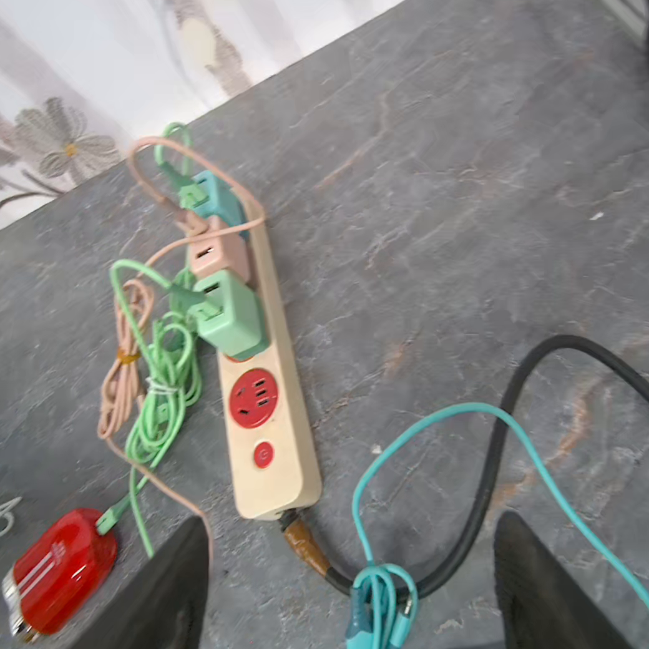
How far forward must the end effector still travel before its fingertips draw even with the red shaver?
roughly 4.3 inches
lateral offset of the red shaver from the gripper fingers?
left by 7.2 inches
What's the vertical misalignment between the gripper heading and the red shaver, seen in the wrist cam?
down by 7.0 inches
